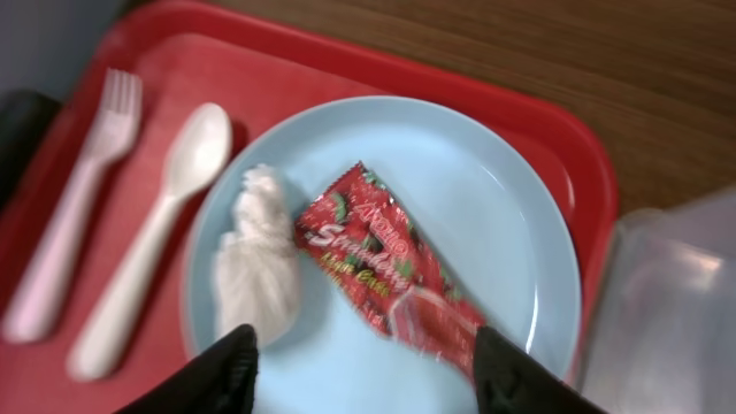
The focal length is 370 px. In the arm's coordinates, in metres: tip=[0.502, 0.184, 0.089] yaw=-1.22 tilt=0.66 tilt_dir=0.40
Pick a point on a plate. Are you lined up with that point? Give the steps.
Plate: pixel (495, 207)
Spot straight below the gripper: (371, 319)
Offset right in the image ≈ 0.063 m
Offset up in the image ≈ 0.055 m
Image right, in the arm's axes = (cos(yaw), sin(yaw)) = (cos(-1.22), sin(-1.22)) = (0.344, -0.939)
Image up, in the arm's axes = (-sin(yaw), cos(yaw)) = (0.939, 0.344)
Move = offset right × image right + offset up × image up = 0.063 × (0.344, -0.939) + 0.055 × (0.939, 0.344) = (0.073, -0.040) m
Goal = tip + move = (0.502, 0.184) + (0.073, -0.040) = (0.575, 0.144) m
Distance to move = √(0.073² + (-0.040)²) = 0.083 m
Lined up (within 0.02 m)? 0.083 ≥ 0.02, so no
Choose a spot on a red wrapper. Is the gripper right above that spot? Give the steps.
Red wrapper: pixel (380, 270)
Spot straight below the gripper: (371, 319)
Offset right in the image ≈ 0.005 m
Offset up in the image ≈ 0.023 m
Image right, in the arm's axes = (cos(yaw), sin(yaw)) = (cos(-1.22), sin(-1.22)) = (0.344, -0.939)
Image up, in the arm's axes = (-sin(yaw), cos(yaw)) = (0.939, 0.344)
Move = offset right × image right + offset up × image up = 0.005 × (0.344, -0.939) + 0.023 × (0.939, 0.344) = (0.023, 0.003) m
Goal = tip + move = (0.502, 0.184) + (0.023, 0.003) = (0.525, 0.187) m
Distance to move = √(0.023² + 0.003²) = 0.023 m
Lined up (within 0.02 m)? 0.023 ≥ 0.02, so no
